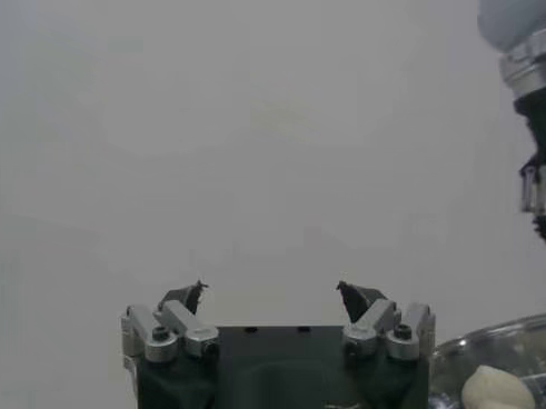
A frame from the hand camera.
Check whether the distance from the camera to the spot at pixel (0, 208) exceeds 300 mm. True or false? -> true
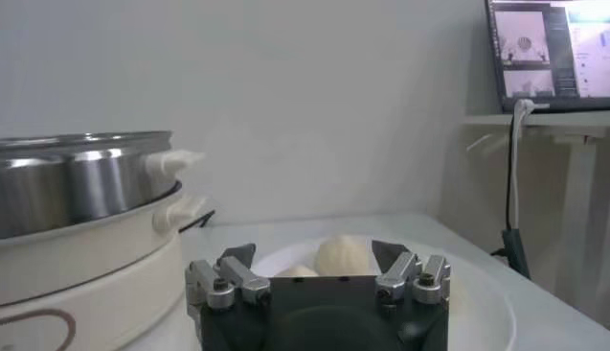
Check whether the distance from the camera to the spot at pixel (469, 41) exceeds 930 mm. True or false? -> false
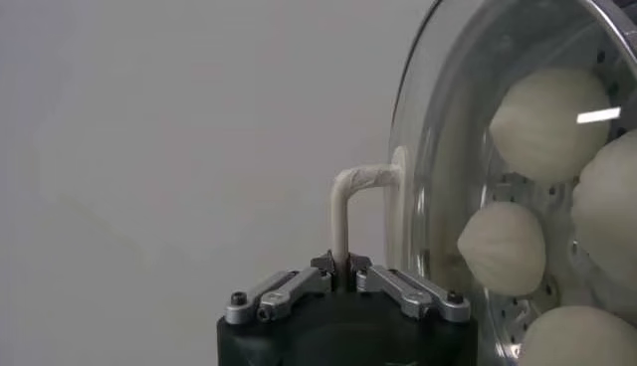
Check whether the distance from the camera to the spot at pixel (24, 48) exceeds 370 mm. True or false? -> true
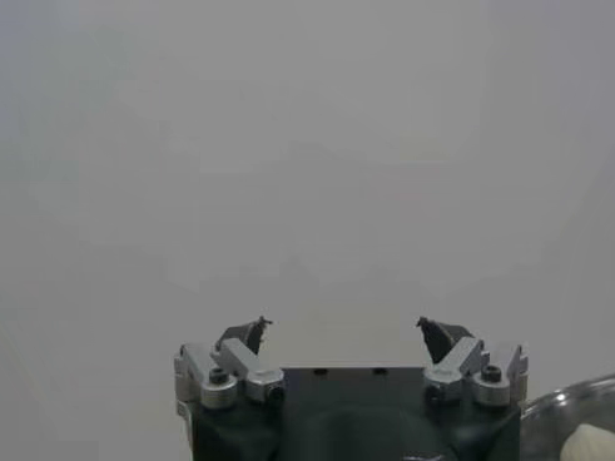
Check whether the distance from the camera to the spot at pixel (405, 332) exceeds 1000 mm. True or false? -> false
